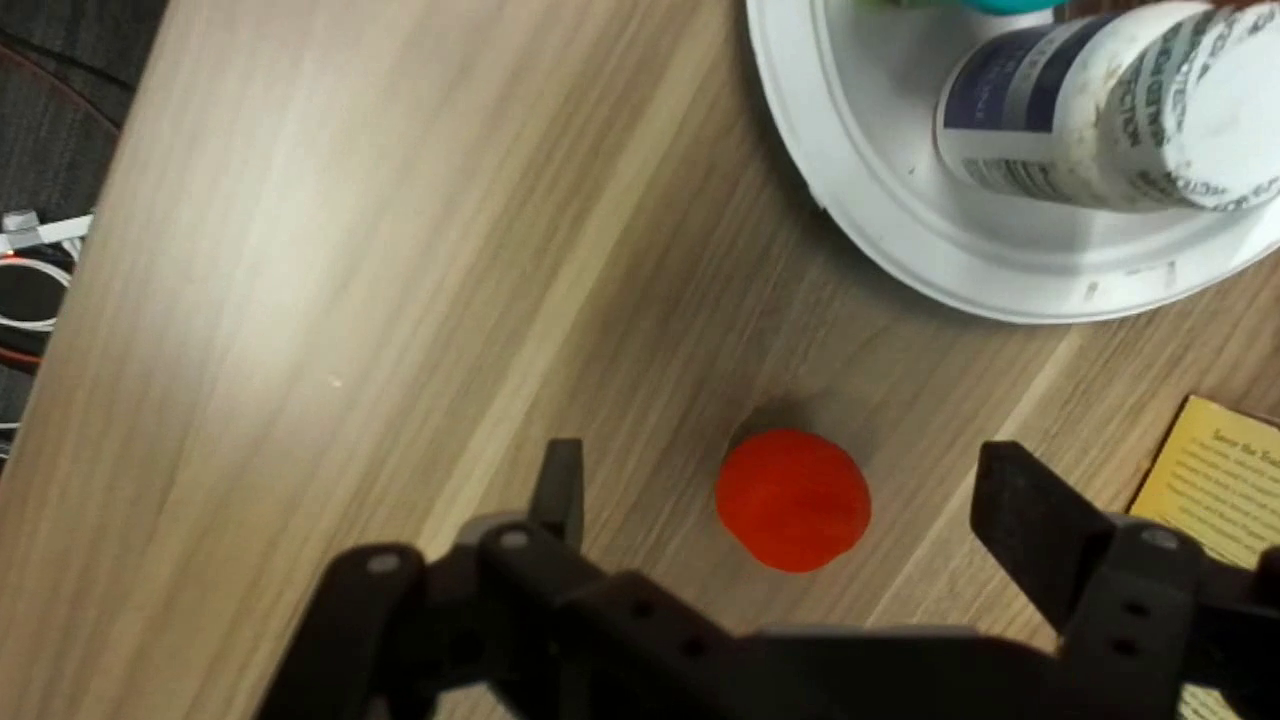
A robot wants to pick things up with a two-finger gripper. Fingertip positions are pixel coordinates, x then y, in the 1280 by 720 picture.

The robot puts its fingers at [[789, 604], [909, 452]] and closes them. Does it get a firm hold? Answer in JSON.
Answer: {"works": false, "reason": "slips"}

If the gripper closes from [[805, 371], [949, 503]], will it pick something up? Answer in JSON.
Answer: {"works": false, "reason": "slips"}

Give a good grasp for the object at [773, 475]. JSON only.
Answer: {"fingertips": [[692, 532], [864, 421]]}

